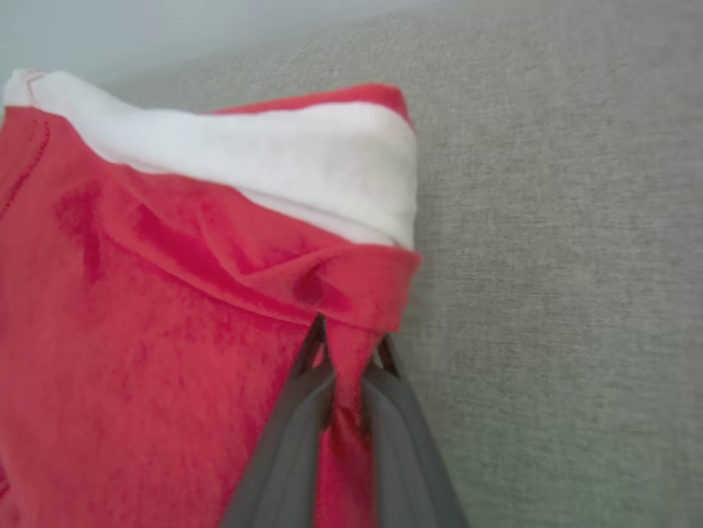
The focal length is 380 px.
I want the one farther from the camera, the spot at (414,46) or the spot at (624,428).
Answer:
spot at (414,46)
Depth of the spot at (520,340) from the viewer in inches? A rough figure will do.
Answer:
4
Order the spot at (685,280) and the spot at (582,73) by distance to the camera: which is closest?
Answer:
spot at (685,280)
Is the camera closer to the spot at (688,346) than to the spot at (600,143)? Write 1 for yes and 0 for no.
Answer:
1
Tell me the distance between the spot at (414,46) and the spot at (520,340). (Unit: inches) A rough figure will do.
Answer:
6
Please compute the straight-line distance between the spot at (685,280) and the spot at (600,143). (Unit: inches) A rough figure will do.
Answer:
2
